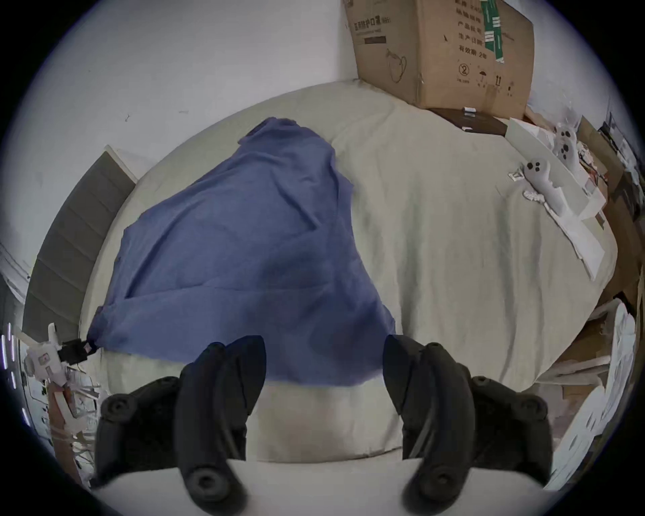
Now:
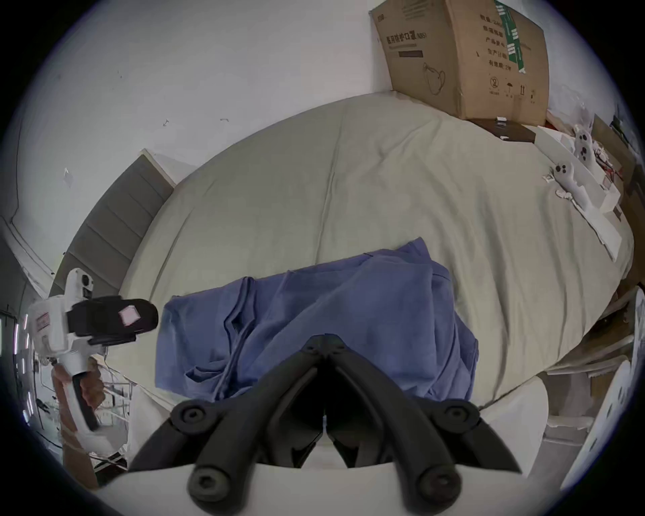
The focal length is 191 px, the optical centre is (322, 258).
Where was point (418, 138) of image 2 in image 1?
[358, 128]
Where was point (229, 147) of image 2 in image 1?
[188, 140]
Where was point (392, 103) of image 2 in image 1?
[349, 92]
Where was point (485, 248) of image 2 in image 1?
[401, 264]
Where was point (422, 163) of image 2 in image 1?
[351, 157]
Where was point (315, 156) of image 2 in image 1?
hidden
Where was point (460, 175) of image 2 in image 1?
[394, 170]
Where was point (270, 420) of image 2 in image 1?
on the gripper
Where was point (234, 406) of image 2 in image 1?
on the gripper
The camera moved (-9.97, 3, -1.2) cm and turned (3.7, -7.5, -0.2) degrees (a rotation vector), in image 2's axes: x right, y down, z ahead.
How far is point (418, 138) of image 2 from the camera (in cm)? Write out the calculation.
Same point in image 1: (358, 128)
Lens distortion: too large to triangulate
Estimated depth: about 34.8 cm
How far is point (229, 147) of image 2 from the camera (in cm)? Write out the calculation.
Same point in image 1: (188, 140)
Lens distortion: too large to triangulate
Estimated depth: about 88.7 cm
